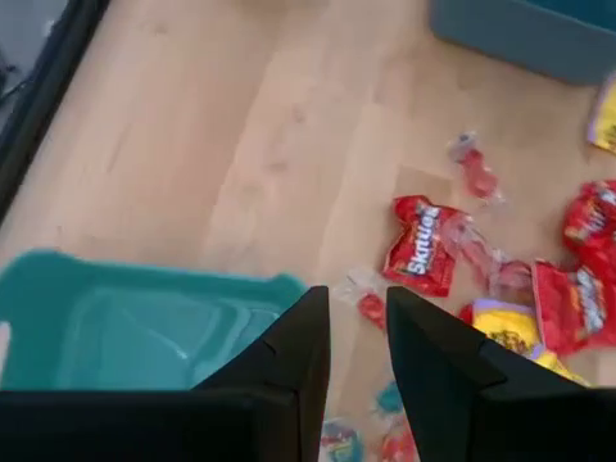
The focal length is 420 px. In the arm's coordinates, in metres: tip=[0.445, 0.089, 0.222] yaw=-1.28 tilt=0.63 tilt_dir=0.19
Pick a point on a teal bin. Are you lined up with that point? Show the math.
Teal bin: at (130, 326)
Spot straight below the gripper: (317, 340)
Error right in the picture ≈ -0.145 m
Error up in the picture ≈ 0.010 m
Picture right, in the arm's axes = (cos(yaw), sin(yaw)) = (cos(-1.28), sin(-1.28)) = (0.287, -0.958)
Picture up, in the arm's axes = (-sin(yaw), cos(yaw)) = (0.958, 0.287)
Move = error right × picture right + error up × picture up = -0.145 × (0.287, -0.958) + 0.010 × (0.958, 0.287) = (-0.032, 0.142) m
Goal = tip + move = (0.445, 0.089) + (-0.032, 0.142) = (0.413, 0.231) m
Distance to move = √((-0.032)² + 0.142²) = 0.146 m
Lined up (within 0.02 m)? 0.146 ≥ 0.02, so no
